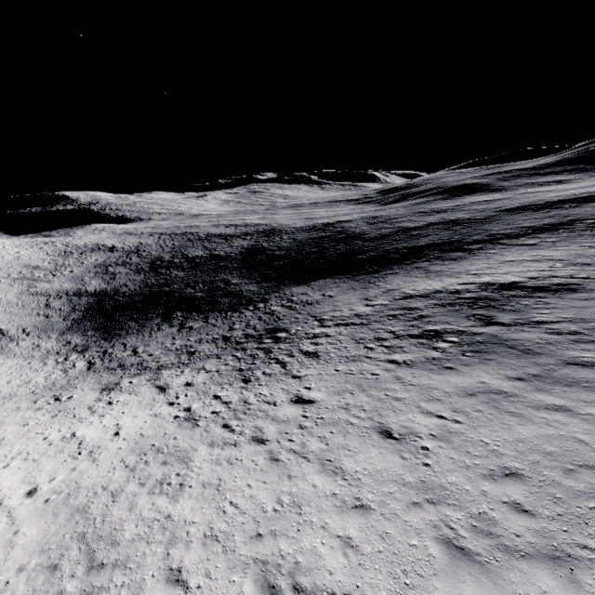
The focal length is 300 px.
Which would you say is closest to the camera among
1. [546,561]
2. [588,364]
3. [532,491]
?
[546,561]

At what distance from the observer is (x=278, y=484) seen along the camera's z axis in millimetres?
9359

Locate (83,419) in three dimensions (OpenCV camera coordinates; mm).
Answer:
(-13202, 7532, 18328)

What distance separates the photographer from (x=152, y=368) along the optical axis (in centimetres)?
2662

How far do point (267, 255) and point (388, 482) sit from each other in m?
54.8

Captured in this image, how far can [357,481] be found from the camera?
29.1 ft

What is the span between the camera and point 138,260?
6888 centimetres

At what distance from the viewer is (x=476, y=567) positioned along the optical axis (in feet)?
19.8

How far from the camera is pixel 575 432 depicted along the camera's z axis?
8.90m

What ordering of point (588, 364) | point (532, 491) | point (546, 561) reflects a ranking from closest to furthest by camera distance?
point (546, 561) → point (532, 491) → point (588, 364)

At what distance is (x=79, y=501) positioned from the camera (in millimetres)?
10391

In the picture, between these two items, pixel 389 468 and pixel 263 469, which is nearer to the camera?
pixel 389 468

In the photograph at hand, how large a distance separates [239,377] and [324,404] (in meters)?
7.93

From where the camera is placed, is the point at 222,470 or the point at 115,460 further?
the point at 115,460

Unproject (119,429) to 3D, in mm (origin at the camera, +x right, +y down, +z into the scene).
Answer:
(-9510, 7076, 15891)

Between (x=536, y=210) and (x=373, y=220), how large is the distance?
105ft

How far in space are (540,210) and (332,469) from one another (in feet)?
176

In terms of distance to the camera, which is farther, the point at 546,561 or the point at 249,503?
the point at 249,503

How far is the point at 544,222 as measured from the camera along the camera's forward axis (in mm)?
38688

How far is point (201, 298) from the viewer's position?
46344 mm

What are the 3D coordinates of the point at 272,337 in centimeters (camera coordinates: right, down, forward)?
(-223, 357, 2689)

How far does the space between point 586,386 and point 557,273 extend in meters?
16.0

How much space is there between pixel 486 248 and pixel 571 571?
3495cm
